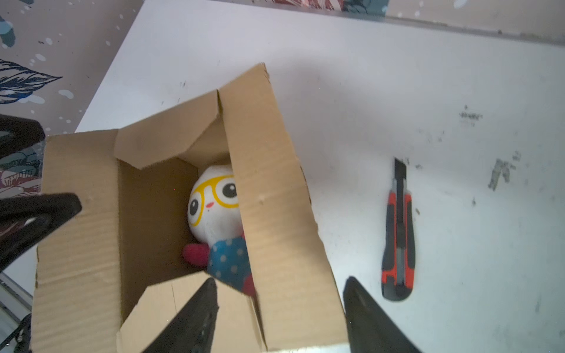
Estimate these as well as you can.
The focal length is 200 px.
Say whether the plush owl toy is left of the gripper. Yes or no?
Yes
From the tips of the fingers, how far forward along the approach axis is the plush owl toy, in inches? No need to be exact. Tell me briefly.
About 6 inches.
